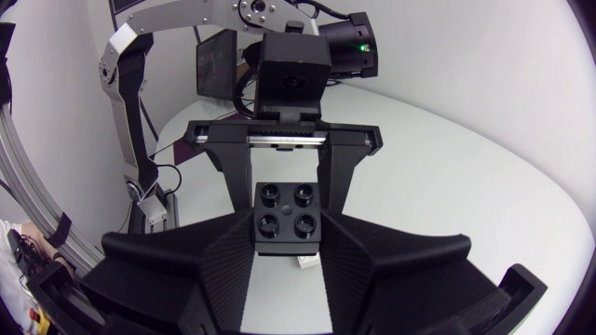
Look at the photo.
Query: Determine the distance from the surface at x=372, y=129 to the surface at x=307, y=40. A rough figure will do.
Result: 93 millimeters
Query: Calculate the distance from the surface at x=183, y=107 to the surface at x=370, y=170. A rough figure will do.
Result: 2818 millimeters
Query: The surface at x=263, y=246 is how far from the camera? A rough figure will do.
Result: 92 millimeters
